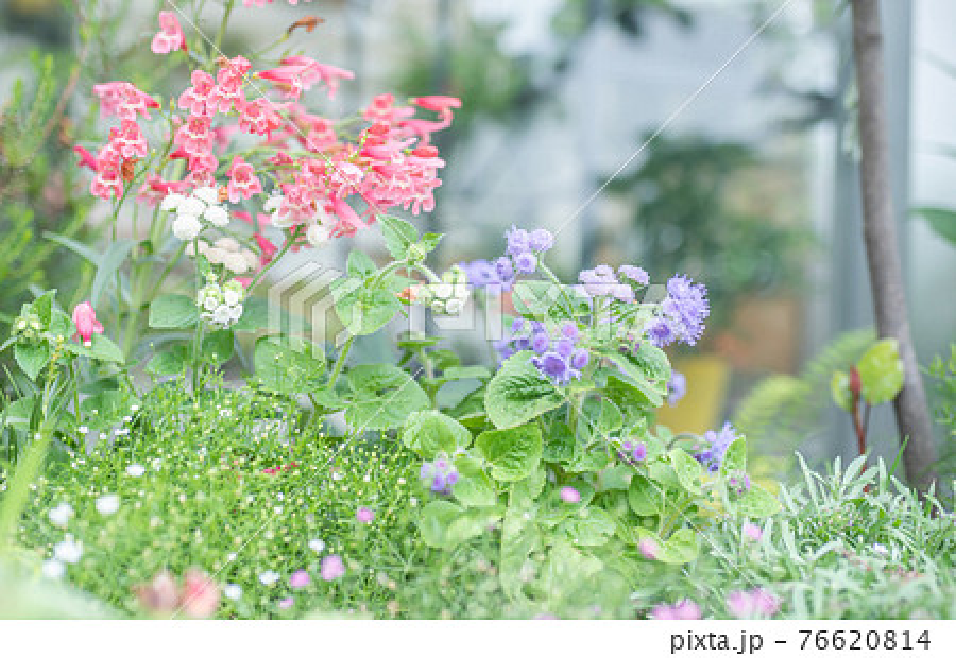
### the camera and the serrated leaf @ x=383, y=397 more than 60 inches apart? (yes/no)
No

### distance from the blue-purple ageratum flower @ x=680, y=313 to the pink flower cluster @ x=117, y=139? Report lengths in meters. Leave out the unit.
0.439

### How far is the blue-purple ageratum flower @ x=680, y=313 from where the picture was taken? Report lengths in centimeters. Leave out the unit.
88.1

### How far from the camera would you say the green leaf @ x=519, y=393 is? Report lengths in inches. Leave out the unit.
34.5

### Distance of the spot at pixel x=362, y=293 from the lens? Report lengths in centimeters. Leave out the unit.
91.6

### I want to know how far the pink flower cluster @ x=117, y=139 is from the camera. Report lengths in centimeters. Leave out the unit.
94.3

